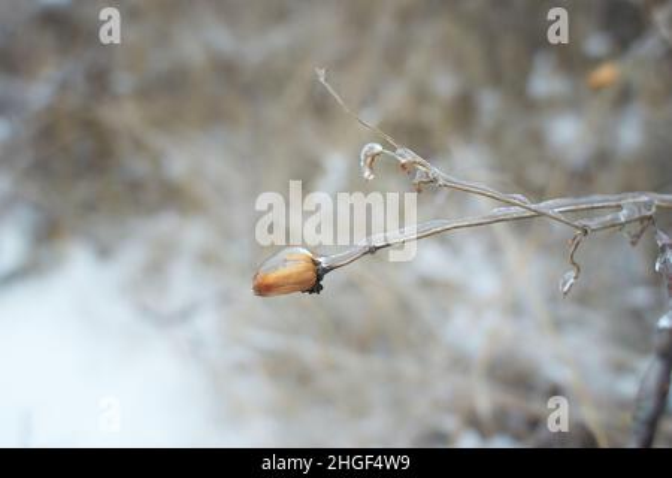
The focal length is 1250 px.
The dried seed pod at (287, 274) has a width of 1.1 centimetres.
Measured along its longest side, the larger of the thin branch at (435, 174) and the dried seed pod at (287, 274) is the thin branch.
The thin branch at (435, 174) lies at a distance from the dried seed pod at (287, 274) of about 4.5 centimetres.
